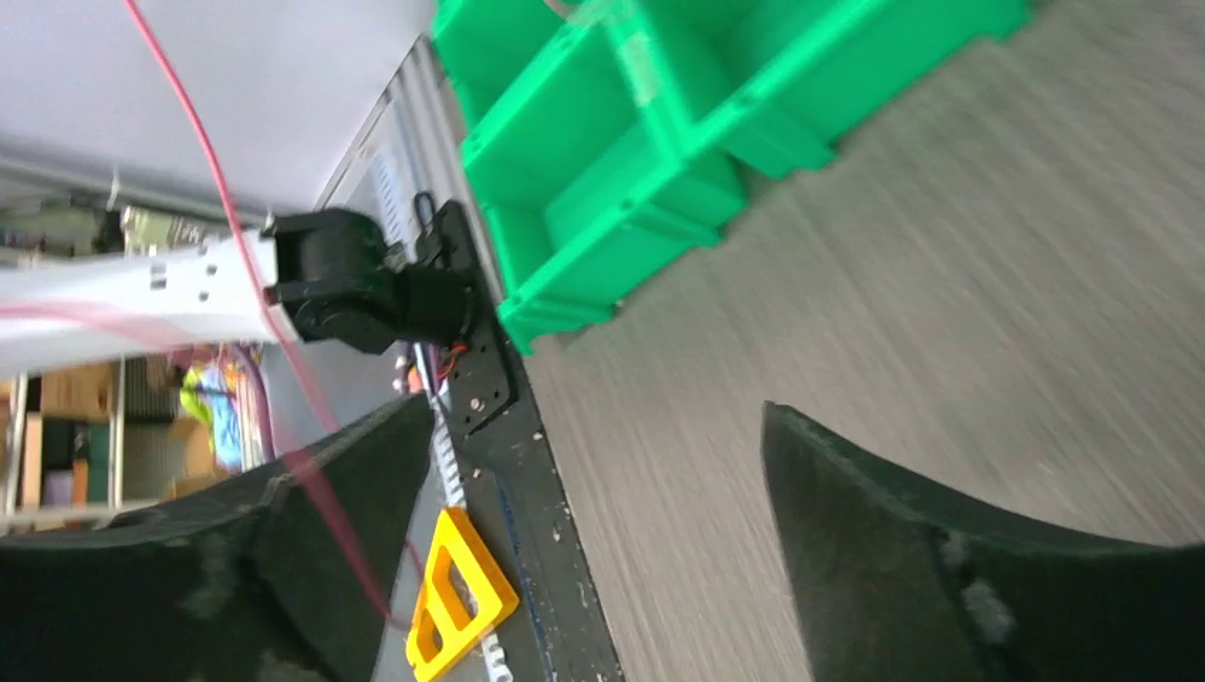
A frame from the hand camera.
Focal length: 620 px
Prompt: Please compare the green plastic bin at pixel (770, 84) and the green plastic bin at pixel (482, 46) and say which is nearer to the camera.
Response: the green plastic bin at pixel (770, 84)

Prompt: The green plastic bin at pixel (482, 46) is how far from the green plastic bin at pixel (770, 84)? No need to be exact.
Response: 28 cm

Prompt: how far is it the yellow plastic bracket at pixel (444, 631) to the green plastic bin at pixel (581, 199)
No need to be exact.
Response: 33 cm

